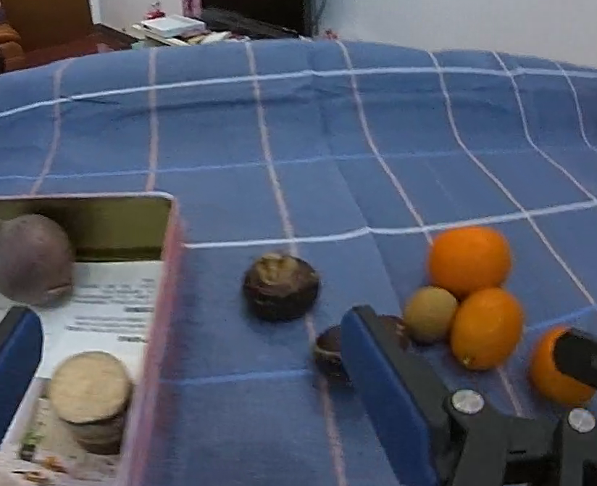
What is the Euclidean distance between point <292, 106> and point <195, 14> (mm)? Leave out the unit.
2073
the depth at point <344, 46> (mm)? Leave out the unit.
388
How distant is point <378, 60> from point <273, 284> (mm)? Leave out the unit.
268
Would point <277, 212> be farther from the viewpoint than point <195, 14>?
Nope
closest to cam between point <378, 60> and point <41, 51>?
point <378, 60>
